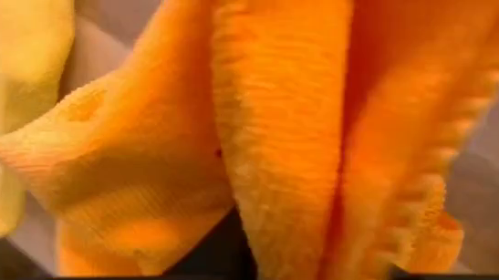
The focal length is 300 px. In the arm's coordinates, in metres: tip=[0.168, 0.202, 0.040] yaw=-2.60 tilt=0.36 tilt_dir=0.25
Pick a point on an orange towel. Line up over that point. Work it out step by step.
Orange towel: pixel (171, 155)
Where the gripper would land: (294, 178)
Error right in the picture ~ -0.029 m
Error up in the picture ~ 0.024 m
Picture right, in the arm's axes = (cos(yaw), sin(yaw)) = (cos(-2.60), sin(-2.60)) = (-0.857, -0.516)
Picture up, in the arm's axes = (-sin(yaw), cos(yaw)) = (0.516, -0.857)
Move = error right * picture right + error up * picture up = -0.029 * (-0.857, -0.516) + 0.024 * (0.516, -0.857) = (0.037, -0.006) m
Goal = tip + move = (0.168, 0.202) + (0.037, -0.006) = (0.205, 0.196) m
Distance to move = sqrt(0.037**2 + (-0.006)**2) = 0.037 m
Lined up before moving (within 0.02 m)? 0.037 >= 0.02, so no
